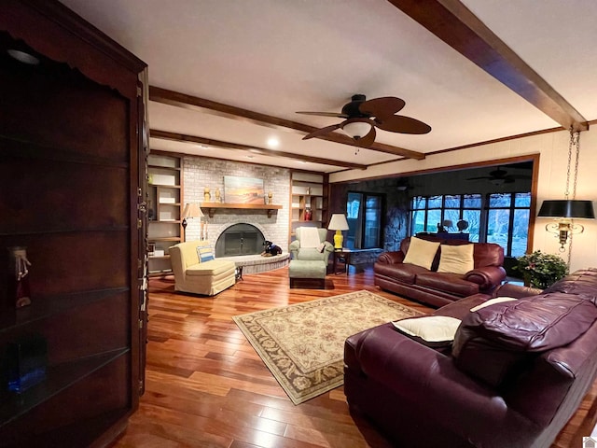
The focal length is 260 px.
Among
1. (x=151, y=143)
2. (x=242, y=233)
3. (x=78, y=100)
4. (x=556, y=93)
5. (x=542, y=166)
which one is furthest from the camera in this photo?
(x=242, y=233)

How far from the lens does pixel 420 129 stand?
7.34ft

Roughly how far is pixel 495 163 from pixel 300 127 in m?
2.95

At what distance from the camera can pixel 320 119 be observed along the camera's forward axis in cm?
301

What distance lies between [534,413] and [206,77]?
2738mm

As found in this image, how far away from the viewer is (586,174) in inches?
117

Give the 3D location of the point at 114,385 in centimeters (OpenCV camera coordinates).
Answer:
(-109, 96, 152)

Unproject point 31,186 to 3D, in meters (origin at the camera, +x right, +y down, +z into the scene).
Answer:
(-1.34, -0.19, 1.29)

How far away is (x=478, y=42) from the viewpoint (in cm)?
141

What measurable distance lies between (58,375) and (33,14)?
161cm

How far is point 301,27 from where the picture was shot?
1486mm

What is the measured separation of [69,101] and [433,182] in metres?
8.32

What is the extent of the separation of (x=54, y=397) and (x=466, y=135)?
4712 mm

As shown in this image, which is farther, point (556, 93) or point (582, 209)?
point (582, 209)

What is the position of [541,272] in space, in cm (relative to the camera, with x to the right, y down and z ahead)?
(272, 54, 287)

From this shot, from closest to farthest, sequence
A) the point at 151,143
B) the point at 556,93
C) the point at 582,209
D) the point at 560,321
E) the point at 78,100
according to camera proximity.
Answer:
the point at 560,321
the point at 78,100
the point at 556,93
the point at 582,209
the point at 151,143

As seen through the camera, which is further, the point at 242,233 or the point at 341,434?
the point at 242,233

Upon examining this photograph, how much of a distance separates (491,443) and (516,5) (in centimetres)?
198

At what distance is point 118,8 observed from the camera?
1360 millimetres

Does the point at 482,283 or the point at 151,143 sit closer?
the point at 482,283

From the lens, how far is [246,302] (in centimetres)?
363

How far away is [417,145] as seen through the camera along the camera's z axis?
405 centimetres

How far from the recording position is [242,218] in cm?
570
